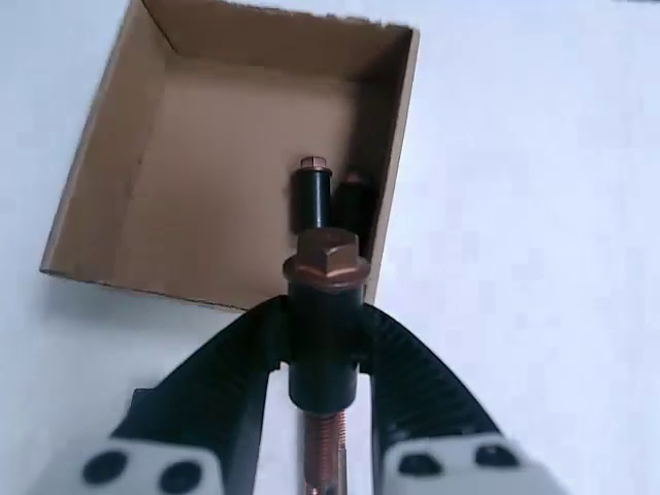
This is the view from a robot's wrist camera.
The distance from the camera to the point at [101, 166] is 0.242 metres.
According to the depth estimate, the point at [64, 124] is 0.290 metres from the camera.
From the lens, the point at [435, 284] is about 0.253 metres away.
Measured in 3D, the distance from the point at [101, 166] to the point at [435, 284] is 0.187 metres.
